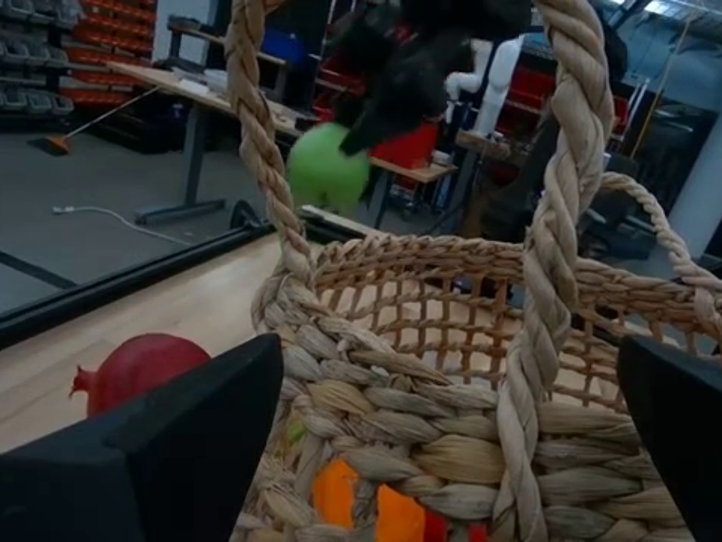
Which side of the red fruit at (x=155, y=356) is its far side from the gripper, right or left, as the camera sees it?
left

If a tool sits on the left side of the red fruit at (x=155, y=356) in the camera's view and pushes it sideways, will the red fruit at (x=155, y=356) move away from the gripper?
no

